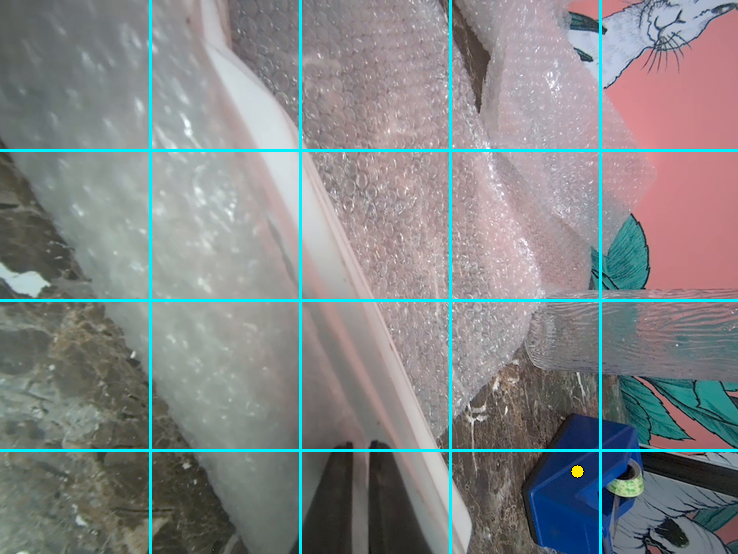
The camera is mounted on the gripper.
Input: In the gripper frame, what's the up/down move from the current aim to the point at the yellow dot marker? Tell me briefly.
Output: A correction of 8.1 inches down.
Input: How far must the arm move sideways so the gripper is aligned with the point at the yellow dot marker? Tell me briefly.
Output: 8.6 inches to the right or so.
